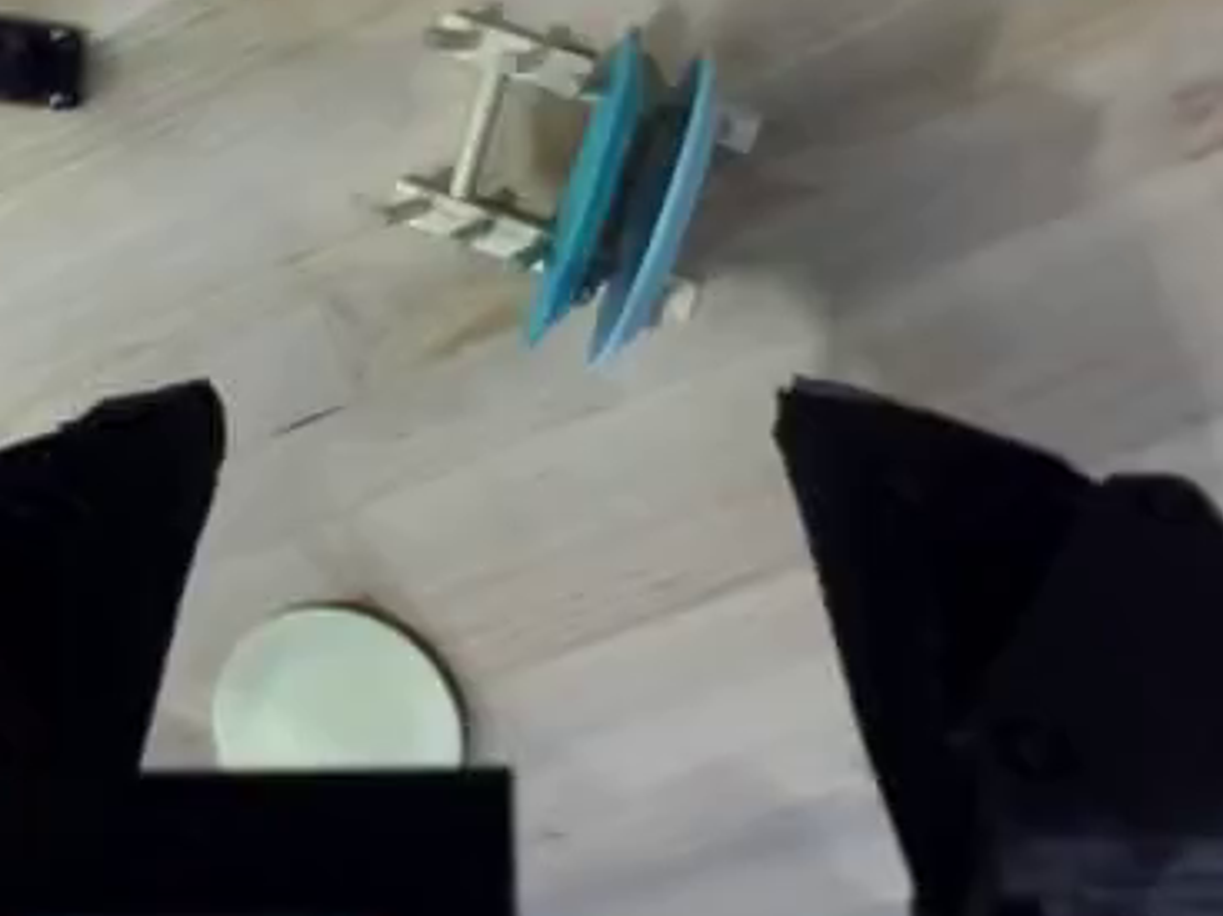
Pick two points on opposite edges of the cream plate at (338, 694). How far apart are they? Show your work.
Actual span ≈ 11.3 cm
Edges: (214, 687), (458, 687)
Span in pixels = 458 - 214 = 244 px
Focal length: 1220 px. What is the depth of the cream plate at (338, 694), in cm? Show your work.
Distance = focal length · actual span / span in pixels = 1220 · 11.3 / 244 = 56.5 cm
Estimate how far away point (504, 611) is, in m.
0.518
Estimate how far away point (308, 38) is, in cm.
49.4
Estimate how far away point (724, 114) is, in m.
0.450
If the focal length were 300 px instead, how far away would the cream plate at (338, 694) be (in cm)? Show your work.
Distance = focal length · actual span / span in pixels = 300 · 11.3 / 244 = 13.9 cm
